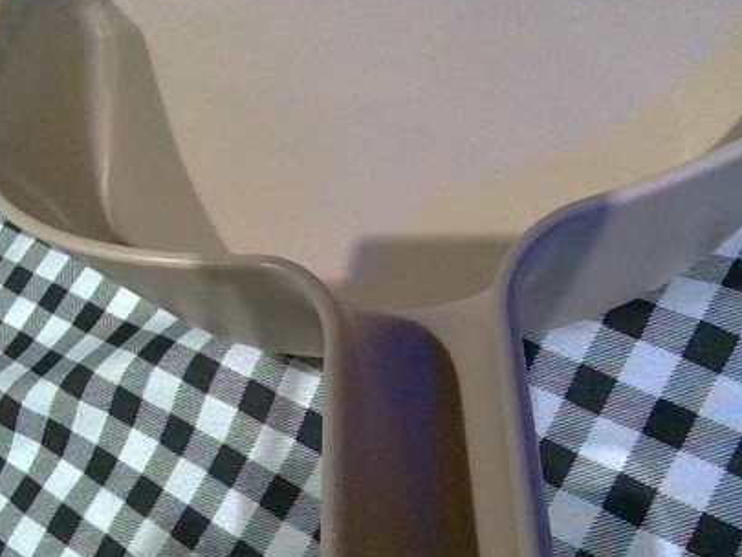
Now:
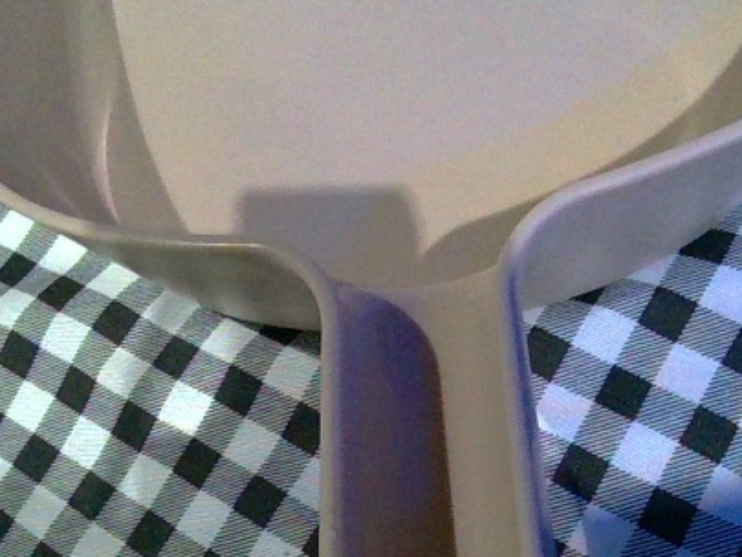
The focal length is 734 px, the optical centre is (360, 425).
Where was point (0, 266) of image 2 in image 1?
[117, 332]
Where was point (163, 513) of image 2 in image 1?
[253, 543]
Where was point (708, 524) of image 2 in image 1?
out of view
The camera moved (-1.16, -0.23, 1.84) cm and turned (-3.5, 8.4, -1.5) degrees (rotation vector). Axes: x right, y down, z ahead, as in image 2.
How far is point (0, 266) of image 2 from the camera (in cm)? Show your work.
Match in image 1: (117, 332)
Lens distortion: small
With the camera's turn undone = (117, 332) rotated by (3.5, -8.4, 1.5) degrees = (-9, 270)
Shift in x = -9 - 0 = -9 px, too small to triangulate
Depth ≈ 20.9 cm
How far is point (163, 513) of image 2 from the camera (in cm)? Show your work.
Match in image 1: (253, 543)
Lens distortion: small
With the camera's turn undone = (253, 543) rotated by (3.5, -8.4, 1.5) degrees = (139, 496)
Shift in x = 139 - 163 = -24 px
Pixels from centre = 139 - 360 = -221 px
Depth = (focal length * move right - pixels from centre * move ahead) / shift = (734 * (-1.16) - (-221) * 1.84) / (-24) = (-851.44 - (-406.64)) / (-24) = -444.8 / (-24) = 18.5 cm
